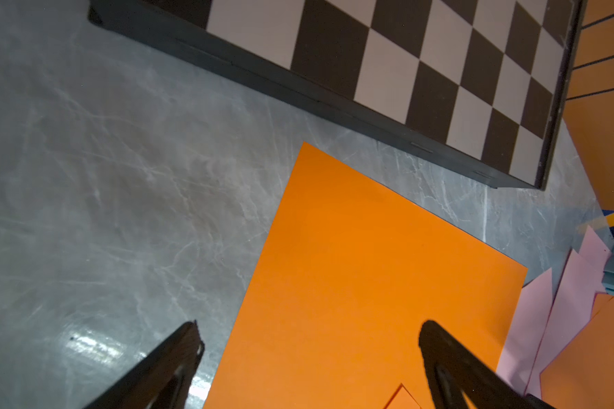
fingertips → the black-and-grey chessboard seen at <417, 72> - 13.8 cm
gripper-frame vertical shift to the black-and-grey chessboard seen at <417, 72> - up 9.1 cm
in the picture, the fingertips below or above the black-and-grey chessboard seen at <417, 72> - below
